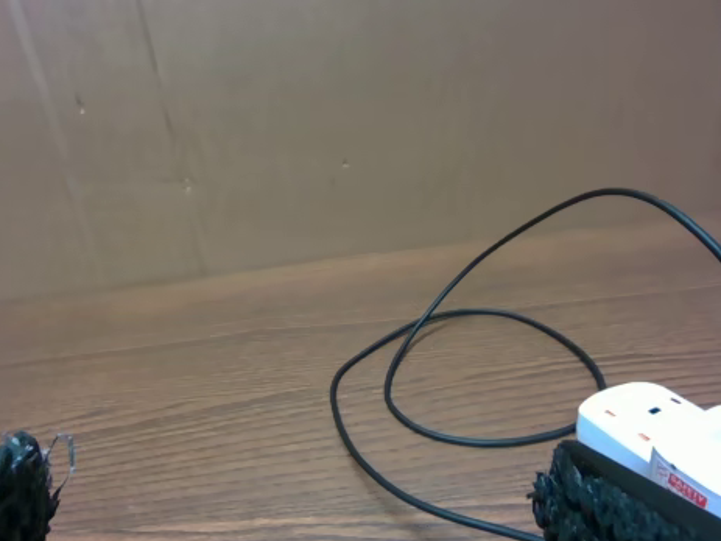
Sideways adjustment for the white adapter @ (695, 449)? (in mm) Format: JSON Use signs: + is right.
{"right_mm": 188}

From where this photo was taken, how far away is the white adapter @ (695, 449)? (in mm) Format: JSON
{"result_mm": 242}

